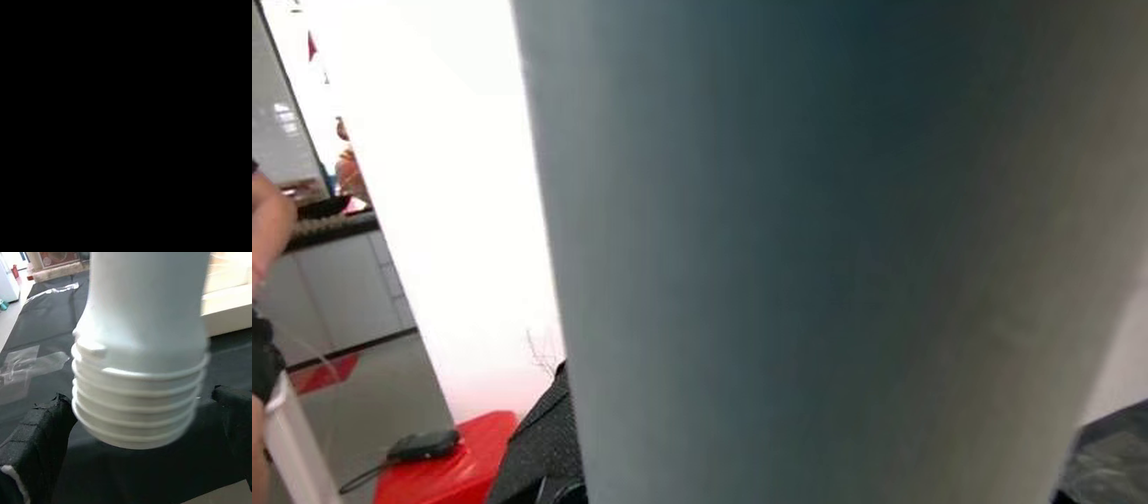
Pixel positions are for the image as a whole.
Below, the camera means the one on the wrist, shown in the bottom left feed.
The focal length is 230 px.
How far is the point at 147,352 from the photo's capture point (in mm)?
70

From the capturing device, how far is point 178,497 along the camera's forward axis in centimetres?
25.2

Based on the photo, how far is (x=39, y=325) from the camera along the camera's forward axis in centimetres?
50.5

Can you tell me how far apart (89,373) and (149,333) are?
25 mm

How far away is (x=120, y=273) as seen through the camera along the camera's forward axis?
0.222 feet

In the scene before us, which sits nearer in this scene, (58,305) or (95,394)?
(95,394)

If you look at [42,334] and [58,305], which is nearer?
[42,334]

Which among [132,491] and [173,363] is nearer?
[173,363]

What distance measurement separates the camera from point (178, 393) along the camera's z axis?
0.251 ft

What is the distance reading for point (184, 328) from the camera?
0.072 m

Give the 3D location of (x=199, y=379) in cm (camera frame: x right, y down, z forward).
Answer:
(2.7, 0.1, 8.5)

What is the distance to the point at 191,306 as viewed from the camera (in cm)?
7.2

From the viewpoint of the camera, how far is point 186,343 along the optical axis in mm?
73

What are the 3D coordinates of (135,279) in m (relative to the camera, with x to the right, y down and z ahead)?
(0.003, -0.029, 0.067)

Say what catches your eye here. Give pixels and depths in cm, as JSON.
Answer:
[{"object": "white table leg", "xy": [141, 353], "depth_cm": 7.0}, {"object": "black-covered worktop", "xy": [35, 342], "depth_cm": 43.8}]

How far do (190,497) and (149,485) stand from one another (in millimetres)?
54
